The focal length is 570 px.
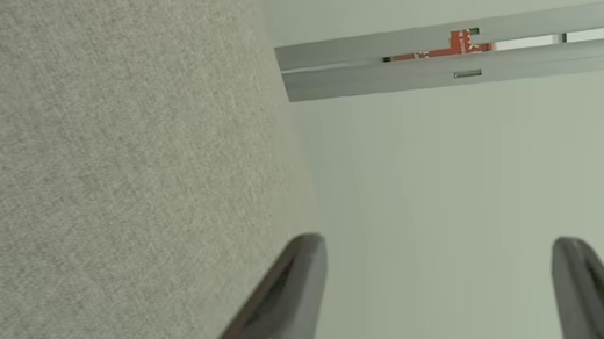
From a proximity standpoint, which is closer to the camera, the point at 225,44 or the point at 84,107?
the point at 84,107

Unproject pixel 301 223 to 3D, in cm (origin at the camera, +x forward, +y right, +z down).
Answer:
(41.2, 0.0, 3.9)

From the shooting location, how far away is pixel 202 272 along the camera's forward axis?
0.894ft

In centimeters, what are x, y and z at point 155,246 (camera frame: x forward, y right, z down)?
(24.3, -5.8, 3.2)

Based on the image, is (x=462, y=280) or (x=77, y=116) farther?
(x=462, y=280)

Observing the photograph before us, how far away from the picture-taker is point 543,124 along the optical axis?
71.4 cm

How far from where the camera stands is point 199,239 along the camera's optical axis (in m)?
0.275

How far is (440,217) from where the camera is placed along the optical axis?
0.816 m

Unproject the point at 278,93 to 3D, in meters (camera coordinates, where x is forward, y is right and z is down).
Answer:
(0.401, -0.014, -0.051)

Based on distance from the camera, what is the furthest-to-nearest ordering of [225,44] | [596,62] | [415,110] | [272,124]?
[415,110] > [596,62] > [272,124] > [225,44]

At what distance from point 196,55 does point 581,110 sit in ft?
1.865

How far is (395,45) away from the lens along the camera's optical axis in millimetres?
726

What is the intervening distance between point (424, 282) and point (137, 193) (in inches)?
27.83

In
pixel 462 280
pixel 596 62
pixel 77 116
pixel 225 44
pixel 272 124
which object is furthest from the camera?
pixel 462 280

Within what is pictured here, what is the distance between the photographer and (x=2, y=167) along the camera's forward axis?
18.4 centimetres

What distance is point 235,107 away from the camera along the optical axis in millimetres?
331

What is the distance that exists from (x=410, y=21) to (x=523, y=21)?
138mm

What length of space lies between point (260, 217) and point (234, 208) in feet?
0.115

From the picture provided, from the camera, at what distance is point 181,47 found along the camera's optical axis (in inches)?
11.23

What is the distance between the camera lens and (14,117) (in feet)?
0.626

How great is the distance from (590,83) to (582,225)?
0.212m

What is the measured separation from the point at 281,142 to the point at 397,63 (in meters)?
0.388

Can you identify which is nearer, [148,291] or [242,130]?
[148,291]
